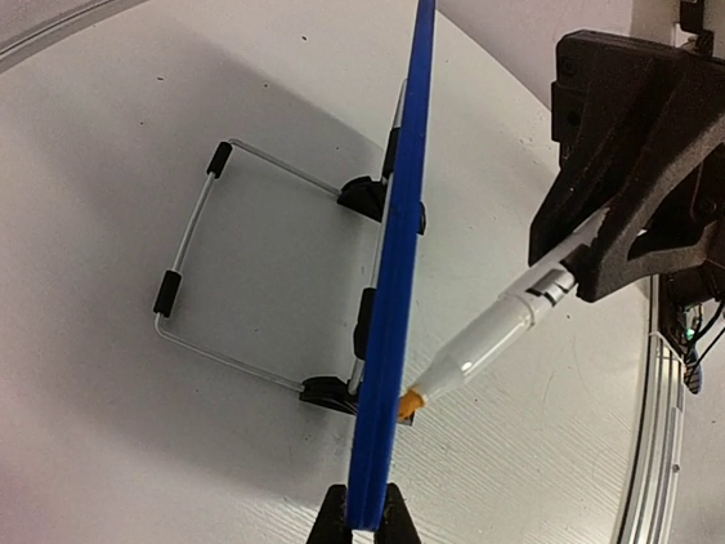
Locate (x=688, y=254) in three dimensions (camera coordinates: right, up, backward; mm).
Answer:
(104, 6, -113)

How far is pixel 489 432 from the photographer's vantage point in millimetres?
319

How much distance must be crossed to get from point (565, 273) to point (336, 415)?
0.21m

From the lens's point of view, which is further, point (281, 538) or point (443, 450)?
point (443, 450)

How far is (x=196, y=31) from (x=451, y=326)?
0.35 meters

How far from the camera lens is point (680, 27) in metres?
0.11

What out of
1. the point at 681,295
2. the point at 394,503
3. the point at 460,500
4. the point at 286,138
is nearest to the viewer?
the point at 394,503

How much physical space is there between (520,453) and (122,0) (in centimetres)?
56.3

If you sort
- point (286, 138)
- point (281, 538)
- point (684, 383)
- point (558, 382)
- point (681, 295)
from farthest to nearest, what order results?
point (681, 295) → point (684, 383) → point (558, 382) → point (286, 138) → point (281, 538)

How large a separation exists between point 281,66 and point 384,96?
11.2 cm

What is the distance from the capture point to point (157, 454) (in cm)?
21.1

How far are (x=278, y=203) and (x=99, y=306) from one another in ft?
0.48

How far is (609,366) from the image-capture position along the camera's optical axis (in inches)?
16.91

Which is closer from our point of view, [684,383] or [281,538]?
[281,538]

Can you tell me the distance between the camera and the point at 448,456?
29.4 centimetres

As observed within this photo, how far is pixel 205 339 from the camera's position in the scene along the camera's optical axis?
9.91 inches

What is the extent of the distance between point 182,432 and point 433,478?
0.17 meters

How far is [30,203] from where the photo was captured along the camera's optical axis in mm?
227

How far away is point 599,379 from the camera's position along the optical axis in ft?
1.35

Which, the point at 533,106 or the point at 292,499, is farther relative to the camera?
the point at 533,106

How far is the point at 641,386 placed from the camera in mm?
451

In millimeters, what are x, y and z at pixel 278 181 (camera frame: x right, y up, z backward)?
(-64, 69, -325)

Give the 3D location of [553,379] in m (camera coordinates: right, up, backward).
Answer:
(0.178, -0.101, -0.376)
